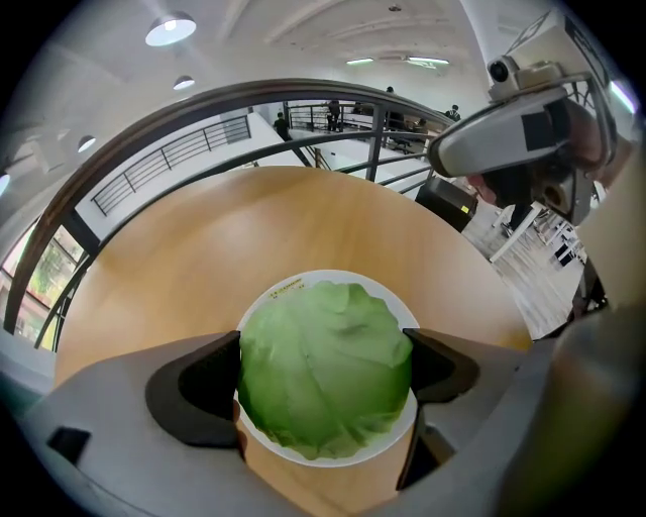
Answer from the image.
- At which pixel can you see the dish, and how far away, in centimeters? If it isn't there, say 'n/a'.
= (x=304, y=284), 14.2 cm
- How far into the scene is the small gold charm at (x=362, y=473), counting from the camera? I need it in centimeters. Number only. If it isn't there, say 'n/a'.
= n/a
